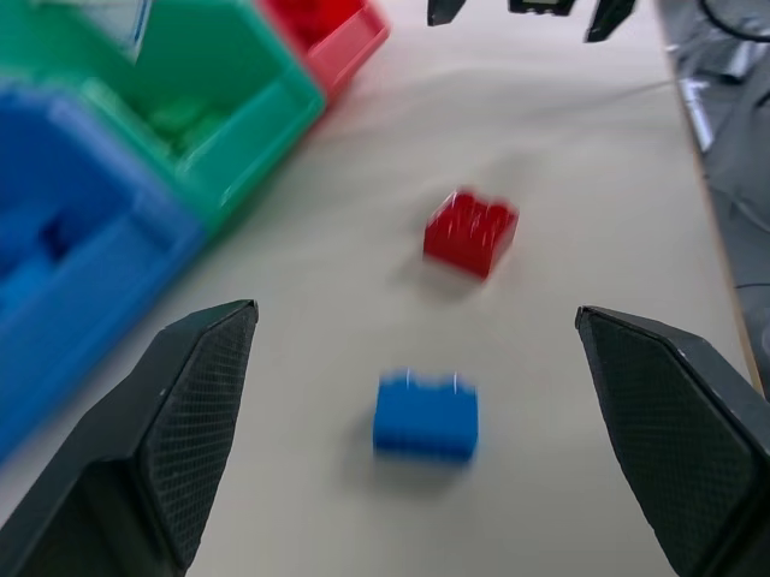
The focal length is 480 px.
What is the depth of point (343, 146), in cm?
28.7
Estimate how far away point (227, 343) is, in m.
0.085
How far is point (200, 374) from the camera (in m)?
0.071
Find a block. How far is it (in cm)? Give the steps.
Location: (426, 417)
Edges: (376, 410), (476, 420)
Size in pixels = √((476 - 376)² + (420 - 410)²) = 100 px
True size ≈ 3.1 cm
Distance = focal length · true size / size in pixels = 480 · 3.1 / 100 = 14.9 cm
